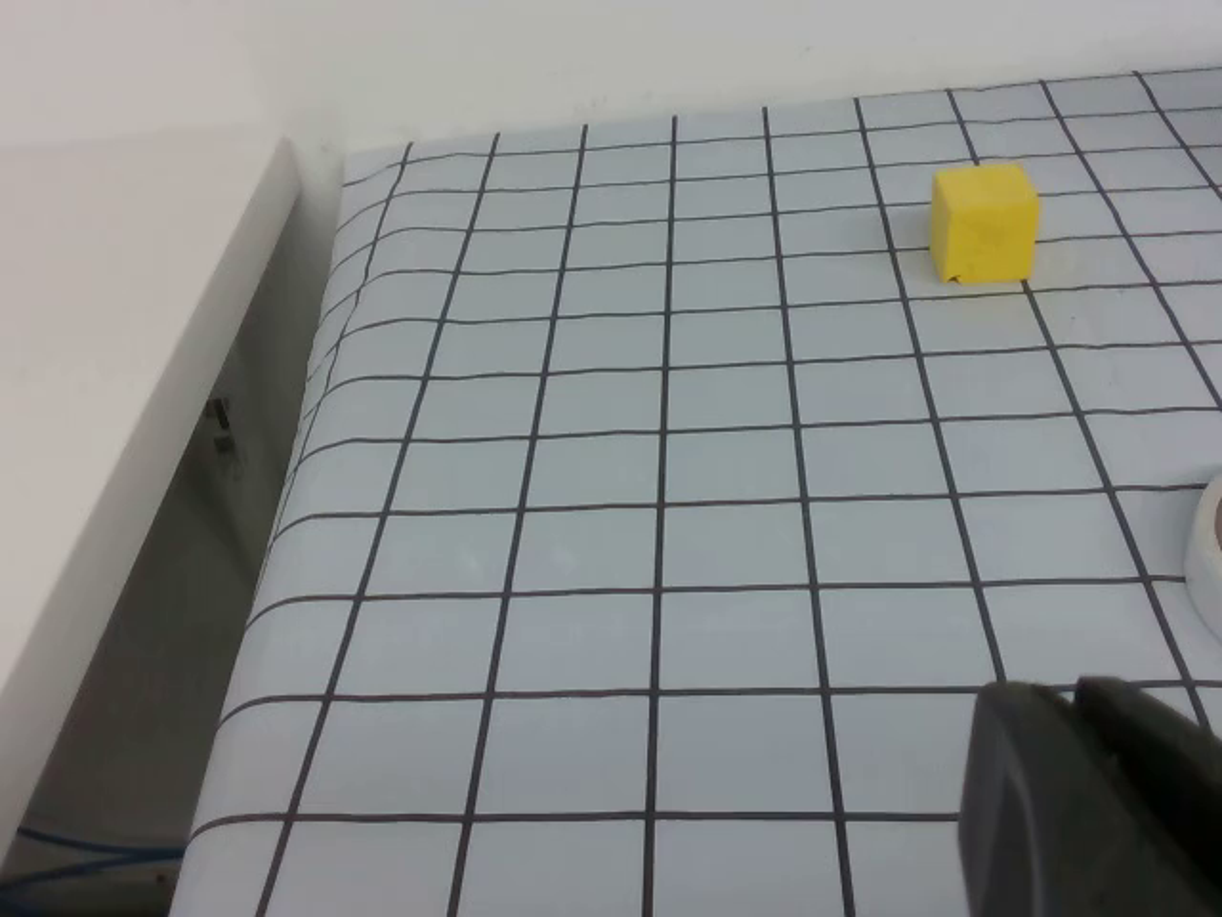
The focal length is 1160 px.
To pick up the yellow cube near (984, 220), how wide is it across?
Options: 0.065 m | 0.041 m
0.041 m
